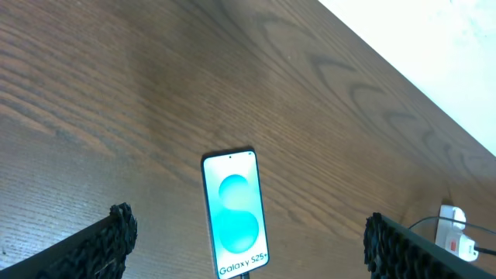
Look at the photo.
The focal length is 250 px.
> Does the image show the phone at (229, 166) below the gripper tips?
No
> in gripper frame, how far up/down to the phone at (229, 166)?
Down: 10.0 cm
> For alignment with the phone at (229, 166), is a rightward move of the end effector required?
No
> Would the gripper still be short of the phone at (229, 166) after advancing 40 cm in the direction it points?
No
